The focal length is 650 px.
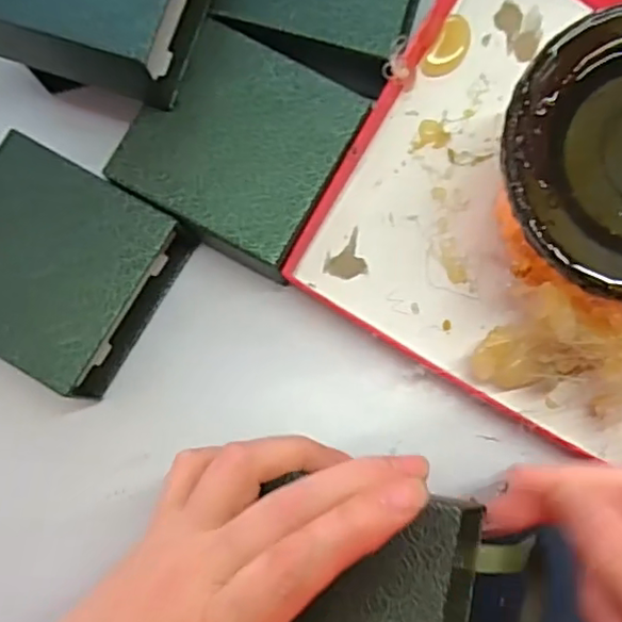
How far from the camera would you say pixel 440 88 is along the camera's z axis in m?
0.328

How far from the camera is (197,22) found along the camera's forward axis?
1.066 ft

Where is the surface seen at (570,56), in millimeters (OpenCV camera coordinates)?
(100, -97, 250)

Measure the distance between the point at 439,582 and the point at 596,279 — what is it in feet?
0.407

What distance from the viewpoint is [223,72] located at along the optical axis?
319mm

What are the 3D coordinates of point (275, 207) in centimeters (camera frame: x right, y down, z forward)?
(-1.5, -4.6, 30.3)

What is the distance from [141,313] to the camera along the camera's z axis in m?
0.337

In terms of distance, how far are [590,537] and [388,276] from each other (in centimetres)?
15.4

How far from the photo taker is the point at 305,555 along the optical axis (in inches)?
7.39

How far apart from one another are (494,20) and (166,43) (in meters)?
0.158

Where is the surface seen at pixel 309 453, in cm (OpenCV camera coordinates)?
(0.0, 5.5, 24.4)

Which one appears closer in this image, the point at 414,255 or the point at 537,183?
the point at 537,183

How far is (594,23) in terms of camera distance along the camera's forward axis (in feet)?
0.822

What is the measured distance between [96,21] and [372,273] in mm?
156

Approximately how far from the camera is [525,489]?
234mm

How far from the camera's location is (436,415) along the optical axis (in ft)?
1.021

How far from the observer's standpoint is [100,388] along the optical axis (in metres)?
0.328

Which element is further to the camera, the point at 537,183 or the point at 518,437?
the point at 518,437

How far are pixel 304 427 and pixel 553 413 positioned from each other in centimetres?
12.2

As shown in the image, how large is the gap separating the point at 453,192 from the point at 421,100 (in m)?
0.047
